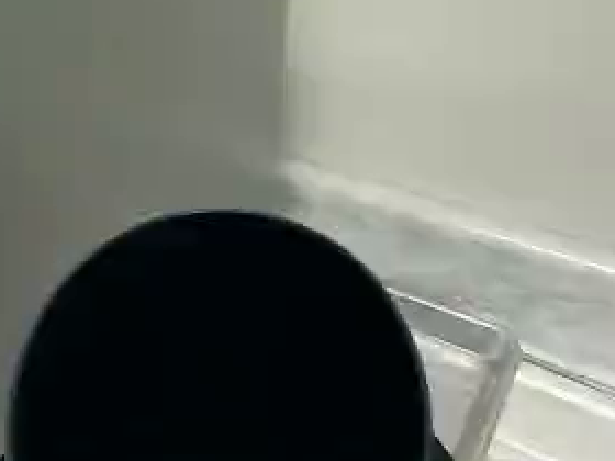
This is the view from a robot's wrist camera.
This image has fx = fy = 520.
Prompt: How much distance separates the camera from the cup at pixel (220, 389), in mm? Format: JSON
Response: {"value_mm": 162}

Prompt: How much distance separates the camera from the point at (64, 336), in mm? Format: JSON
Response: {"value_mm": 114}

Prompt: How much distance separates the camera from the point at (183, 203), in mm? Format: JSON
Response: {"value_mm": 363}

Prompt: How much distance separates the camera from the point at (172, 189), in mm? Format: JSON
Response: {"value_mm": 346}

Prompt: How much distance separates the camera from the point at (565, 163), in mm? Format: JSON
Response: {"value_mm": 440}

